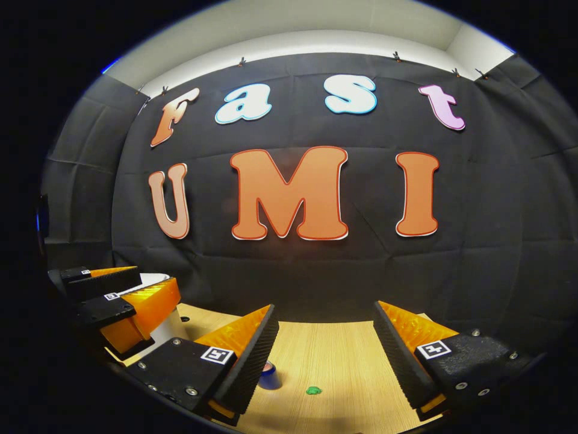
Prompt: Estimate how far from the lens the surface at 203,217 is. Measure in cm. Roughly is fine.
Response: 63

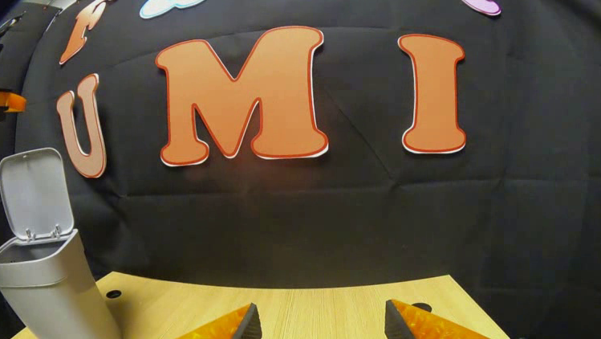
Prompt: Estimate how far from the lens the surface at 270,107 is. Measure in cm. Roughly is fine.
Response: 50

